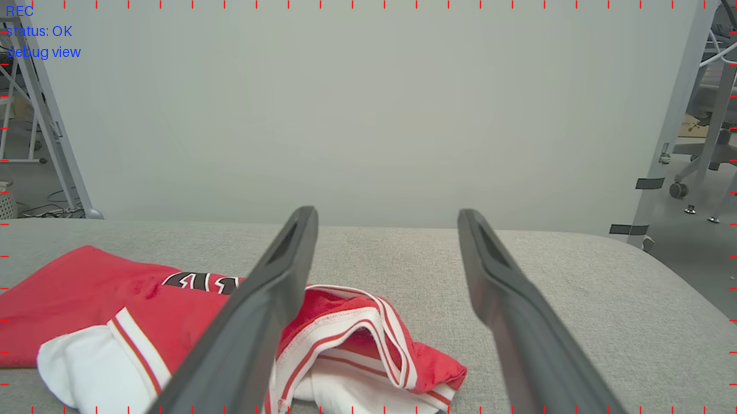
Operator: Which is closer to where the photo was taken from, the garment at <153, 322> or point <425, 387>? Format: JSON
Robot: {"answer": "point <425, 387>"}
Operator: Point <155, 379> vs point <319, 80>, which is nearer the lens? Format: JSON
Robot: {"answer": "point <155, 379>"}
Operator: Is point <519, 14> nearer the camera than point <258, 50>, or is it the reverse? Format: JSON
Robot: {"answer": "point <519, 14>"}
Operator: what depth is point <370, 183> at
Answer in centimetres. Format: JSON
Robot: {"answer_cm": 68.7}
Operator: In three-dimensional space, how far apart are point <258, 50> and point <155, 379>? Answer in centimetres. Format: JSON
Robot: {"answer_cm": 53.2}
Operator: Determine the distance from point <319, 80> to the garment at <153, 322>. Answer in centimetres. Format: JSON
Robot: {"answer_cm": 45.9}
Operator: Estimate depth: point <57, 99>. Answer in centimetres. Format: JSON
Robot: {"answer_cm": 72.2}
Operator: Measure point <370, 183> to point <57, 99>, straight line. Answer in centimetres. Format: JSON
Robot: {"answer_cm": 69.0}
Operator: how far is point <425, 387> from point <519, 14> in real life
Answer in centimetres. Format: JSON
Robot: {"answer_cm": 53.3}
